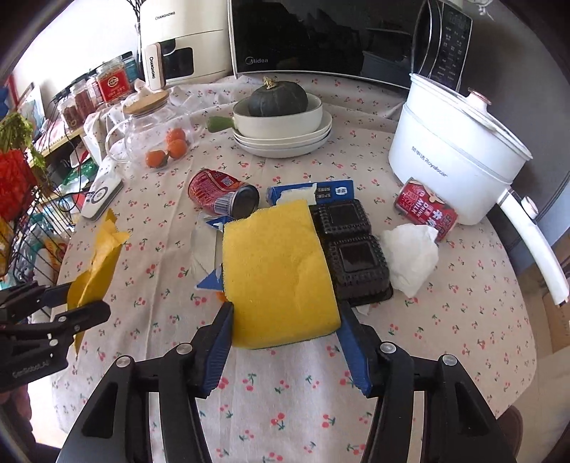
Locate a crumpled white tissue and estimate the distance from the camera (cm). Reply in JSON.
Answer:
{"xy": [413, 256], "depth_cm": 19.0}

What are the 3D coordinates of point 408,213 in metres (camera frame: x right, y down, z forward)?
(0.162, -0.049, 0.258)

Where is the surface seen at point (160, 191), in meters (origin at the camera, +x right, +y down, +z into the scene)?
(-0.199, -0.095, 0.298)

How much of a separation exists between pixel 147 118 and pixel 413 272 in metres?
0.44

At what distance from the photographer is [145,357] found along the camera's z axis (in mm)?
174

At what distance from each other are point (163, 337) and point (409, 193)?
333 millimetres

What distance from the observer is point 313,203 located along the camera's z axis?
0.730 ft

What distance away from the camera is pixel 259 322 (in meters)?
0.11

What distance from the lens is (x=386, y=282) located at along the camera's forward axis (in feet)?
0.55

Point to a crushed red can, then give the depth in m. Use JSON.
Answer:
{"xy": [217, 192], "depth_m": 0.257}

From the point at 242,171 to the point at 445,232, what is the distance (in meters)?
0.30

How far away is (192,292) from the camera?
21.7 centimetres

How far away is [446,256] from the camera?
0.24 metres

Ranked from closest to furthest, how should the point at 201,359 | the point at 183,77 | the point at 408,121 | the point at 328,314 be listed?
the point at 201,359, the point at 328,314, the point at 408,121, the point at 183,77

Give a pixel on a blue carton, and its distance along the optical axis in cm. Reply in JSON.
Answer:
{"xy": [310, 192], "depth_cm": 21.9}

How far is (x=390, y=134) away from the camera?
0.39 m

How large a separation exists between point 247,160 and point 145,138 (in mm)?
197

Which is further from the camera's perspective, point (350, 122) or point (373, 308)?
point (350, 122)

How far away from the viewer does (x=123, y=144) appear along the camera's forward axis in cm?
37.8

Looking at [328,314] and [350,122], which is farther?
[350,122]

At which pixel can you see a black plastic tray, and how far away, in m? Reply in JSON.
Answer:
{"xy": [351, 249], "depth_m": 0.181}

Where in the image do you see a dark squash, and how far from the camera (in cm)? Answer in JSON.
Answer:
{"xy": [278, 98], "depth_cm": 27.4}

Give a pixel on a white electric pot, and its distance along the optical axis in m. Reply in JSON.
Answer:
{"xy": [452, 156], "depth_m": 0.201}
